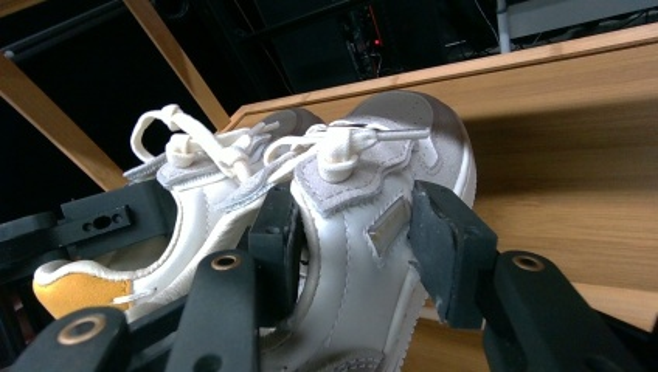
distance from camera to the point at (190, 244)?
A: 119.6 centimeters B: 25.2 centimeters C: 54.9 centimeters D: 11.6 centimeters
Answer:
D
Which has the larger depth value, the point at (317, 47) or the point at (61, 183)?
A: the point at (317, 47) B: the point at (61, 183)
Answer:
A
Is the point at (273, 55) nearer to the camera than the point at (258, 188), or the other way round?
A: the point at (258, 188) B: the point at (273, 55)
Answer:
A
